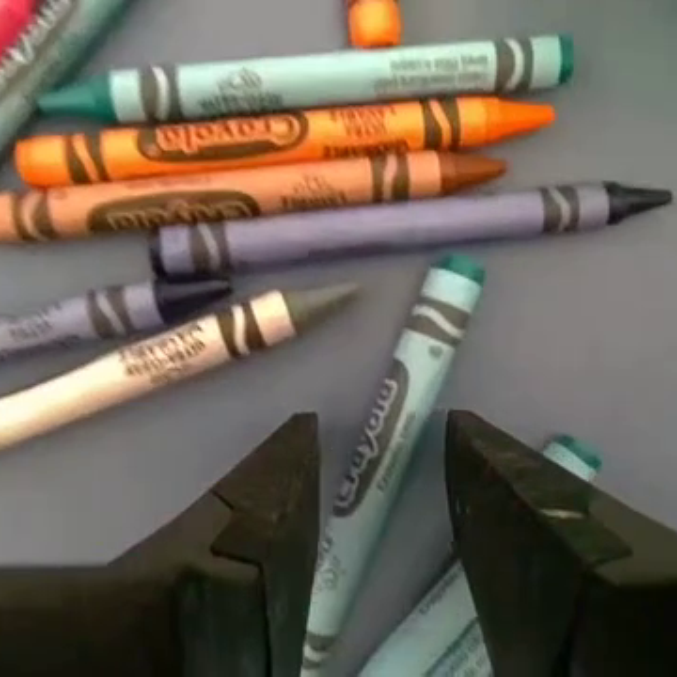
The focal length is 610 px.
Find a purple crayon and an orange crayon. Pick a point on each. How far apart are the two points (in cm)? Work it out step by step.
Purple crayon: pixel (205, 251), depth ≈ 10.3 cm
Orange crayon: pixel (452, 123), depth ≈ 10.4 cm
Offset across the image ≈ 4.7 cm
Depth offset = 10.4 - 10.3 = 0.1 cm
Distance = √(offset across the image² + depth offset²) = √(4.7² + 0.1²) = 4.7 cm
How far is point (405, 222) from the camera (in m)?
0.104
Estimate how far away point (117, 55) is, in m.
0.108
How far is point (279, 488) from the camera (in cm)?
7.2
